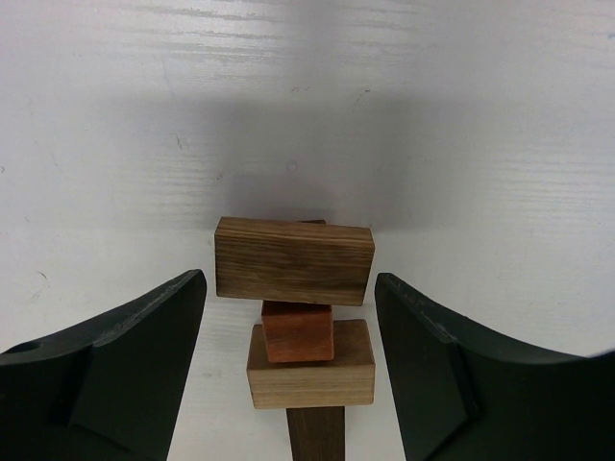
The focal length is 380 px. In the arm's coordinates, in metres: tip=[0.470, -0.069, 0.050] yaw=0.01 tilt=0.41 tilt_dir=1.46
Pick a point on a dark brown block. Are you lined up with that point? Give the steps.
Dark brown block: pixel (293, 261)
Going straight down, the gripper lands at: (289, 279)
Offset right in the image ≈ 0.001 m
Offset up in the image ≈ 0.011 m
Image right, in the arm's axes = (cos(yaw), sin(yaw)) = (cos(0.01), sin(0.01)) = (1.000, 0.010)
Image up, in the arm's axes = (-sin(yaw), cos(yaw)) = (-0.010, 1.000)
Move = offset right × image right + offset up × image up = 0.001 × (1.000, 0.010) + 0.011 × (-0.010, 1.000) = (0.001, 0.011) m
Target = tip + move = (0.470, -0.069) + (0.001, 0.011) = (0.471, -0.058) m
Distance to move = √(0.001² + 0.011²) = 0.011 m
Lined up (within 0.02 m)? 0.011 < 0.02, so yes
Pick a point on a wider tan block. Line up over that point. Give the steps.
Wider tan block: pixel (310, 376)
Going straight down, the gripper lands at: (289, 279)
Offset right in the image ≈ 0.008 m
Offset up in the image ≈ -0.053 m
Image right, in the arm's axes = (cos(yaw), sin(yaw)) = (cos(0.01), sin(0.01)) = (1.000, 0.010)
Image up, in the arm's axes = (-sin(yaw), cos(yaw)) = (-0.010, 1.000)
Move = offset right × image right + offset up × image up = 0.008 × (1.000, 0.010) + (-0.053) × (-0.010, 1.000) = (0.009, -0.053) m
Target = tip + move = (0.470, -0.069) + (0.009, -0.053) = (0.479, -0.122) m
Distance to move = √(0.009² + (-0.053)²) = 0.054 m
Lined up to begin with (within 0.02 m)? 0.054 ≥ 0.02, so no
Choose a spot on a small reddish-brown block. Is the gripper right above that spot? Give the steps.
Small reddish-brown block: pixel (299, 331)
Going straight down, the gripper lands at: (289, 279)
Offset right in the image ≈ 0.004 m
Offset up in the image ≈ -0.025 m
Image right, in the arm's axes = (cos(yaw), sin(yaw)) = (cos(0.01), sin(0.01)) = (1.000, 0.010)
Image up, in the arm's axes = (-sin(yaw), cos(yaw)) = (-0.010, 1.000)
Move = offset right × image right + offset up × image up = 0.004 × (1.000, 0.010) + (-0.025) × (-0.010, 1.000) = (0.004, -0.025) m
Target = tip + move = (0.470, -0.069) + (0.004, -0.025) = (0.474, -0.094) m
Distance to move = √(0.004² + (-0.025)²) = 0.025 m
Lined up (within 0.02 m)? 0.025 ≥ 0.02, so no
